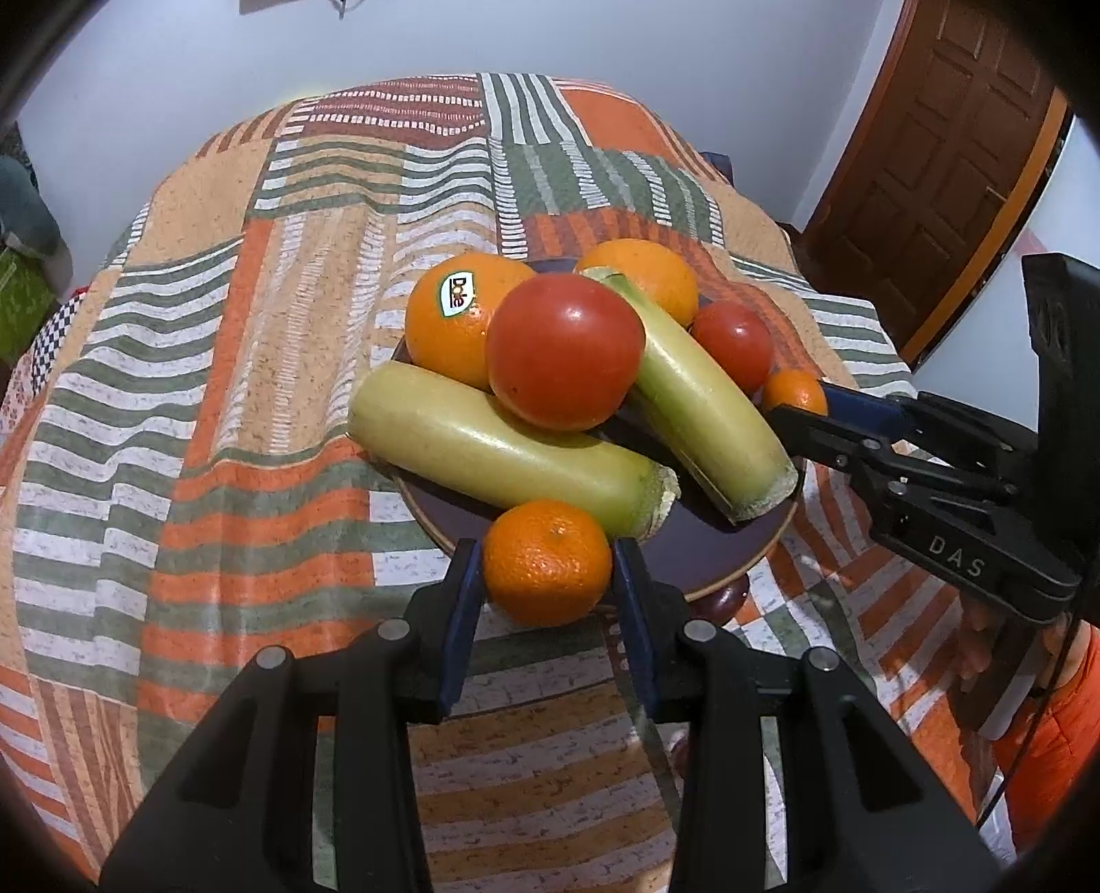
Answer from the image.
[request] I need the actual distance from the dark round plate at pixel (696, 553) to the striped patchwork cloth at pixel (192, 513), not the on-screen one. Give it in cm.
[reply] I'd say 21.0 cm.
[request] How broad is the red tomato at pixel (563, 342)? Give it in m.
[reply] Something like 0.044 m.
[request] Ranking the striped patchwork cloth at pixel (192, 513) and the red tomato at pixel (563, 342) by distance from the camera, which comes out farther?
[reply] The striped patchwork cloth is the farther one.
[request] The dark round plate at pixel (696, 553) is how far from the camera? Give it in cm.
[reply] The dark round plate at pixel (696, 553) sits about 14.9 cm away.
